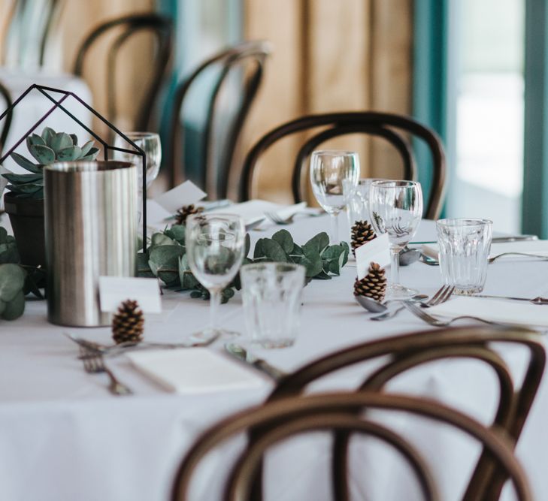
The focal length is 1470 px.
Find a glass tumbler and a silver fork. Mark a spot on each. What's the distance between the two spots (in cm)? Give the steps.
Glass tumbler: at (272, 302), depth ≈ 164.1 cm
Silver fork: at (440, 321), depth ≈ 177.8 cm
Difference in the image plane ≈ 20.4 cm
Depth difference = 177.8 - 164.1 = 13.7 cm
Distance = √(difference in the image plane² + depth difference²) = √(20.4² + 13.7²) = 24.6 cm
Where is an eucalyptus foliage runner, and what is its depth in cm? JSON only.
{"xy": [265, 250], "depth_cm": 192.8}
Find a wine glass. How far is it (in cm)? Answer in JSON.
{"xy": [214, 258], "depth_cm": 171.2}
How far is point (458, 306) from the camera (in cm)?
183.2
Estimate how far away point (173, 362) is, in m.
1.590
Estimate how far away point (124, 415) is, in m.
1.497
